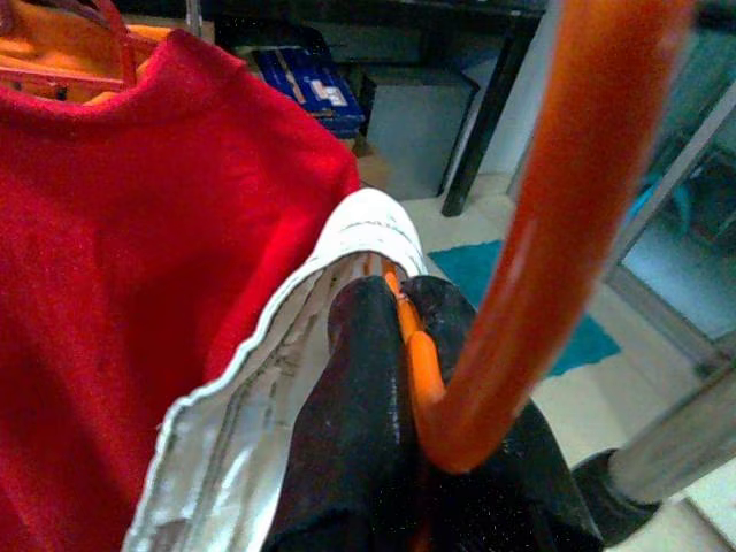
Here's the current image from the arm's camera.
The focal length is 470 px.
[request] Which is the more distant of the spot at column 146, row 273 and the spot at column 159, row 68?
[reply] The spot at column 146, row 273
